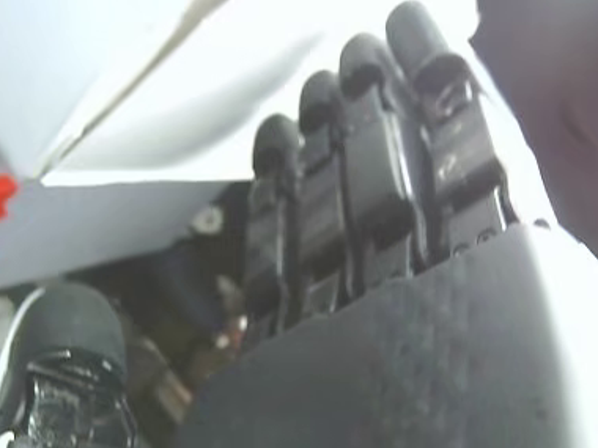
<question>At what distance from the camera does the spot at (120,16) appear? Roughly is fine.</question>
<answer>12 cm</answer>
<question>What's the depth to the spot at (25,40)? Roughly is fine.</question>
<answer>13 cm</answer>
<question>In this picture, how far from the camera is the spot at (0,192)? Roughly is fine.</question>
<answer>41 cm</answer>
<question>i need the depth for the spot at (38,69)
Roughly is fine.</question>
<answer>13 cm</answer>
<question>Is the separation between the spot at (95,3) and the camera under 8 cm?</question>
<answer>no</answer>
